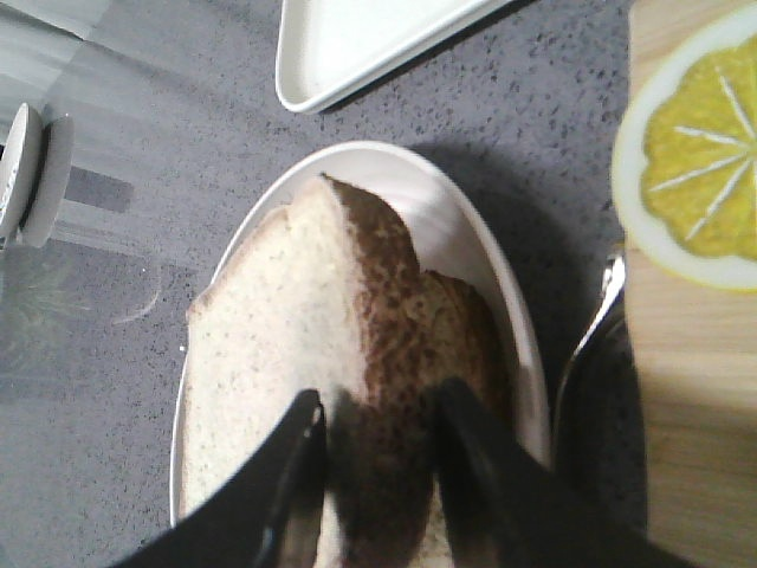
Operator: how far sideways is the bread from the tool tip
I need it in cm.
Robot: left: 1.3
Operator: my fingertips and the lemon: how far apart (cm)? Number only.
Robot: 8.0
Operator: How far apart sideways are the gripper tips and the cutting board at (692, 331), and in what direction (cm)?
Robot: right: 5.7
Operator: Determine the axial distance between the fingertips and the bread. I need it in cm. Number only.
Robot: 0.9
